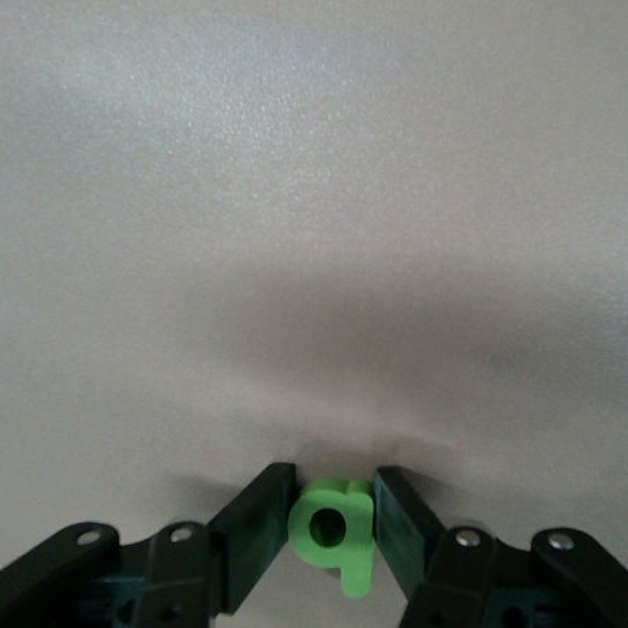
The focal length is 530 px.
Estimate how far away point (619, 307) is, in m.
0.143
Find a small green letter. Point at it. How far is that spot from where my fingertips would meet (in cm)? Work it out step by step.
Where the fingertips would meet: pixel (332, 506), depth ≈ 16.4 cm
Small green letter: pixel (332, 511), depth ≈ 15.3 cm
Ahead = object depth - fingertip depth = 15.3 - 16.4 = -1.1 cm
Right of the fingertips ≈ 0.1 cm
Down from the fingertips ≈ -0.3 cm
Total distance = √(ahead² + right² + down²) = √((-1.1)² + 0.1² + (-0.3)²) = 1.1 cm
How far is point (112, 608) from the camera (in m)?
0.103
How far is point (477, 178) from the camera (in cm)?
14.0
